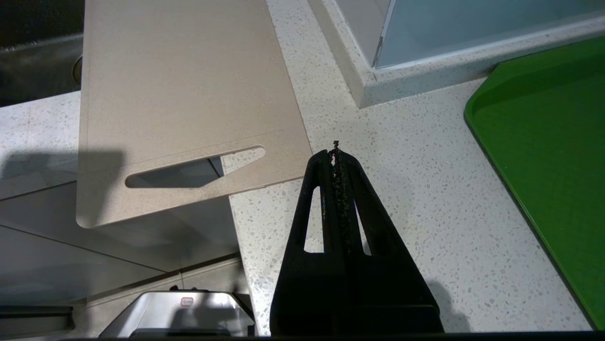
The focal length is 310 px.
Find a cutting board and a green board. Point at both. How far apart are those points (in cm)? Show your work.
Cutting board: at (190, 101), depth ≈ 33.7 cm
Green board: at (534, 112), depth ≈ 35.1 cm
Offset in the image plane ≈ 39.5 cm
Depth offset = 35.1 - 33.7 = 1.4 cm
Distance = sqrt(offset in the image plane^2 + depth offset^2) = sqrt(39.5^2 + 1.4^2) = 39.5 cm
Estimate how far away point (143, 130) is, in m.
0.326
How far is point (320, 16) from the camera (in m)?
0.394
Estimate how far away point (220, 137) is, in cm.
32.6
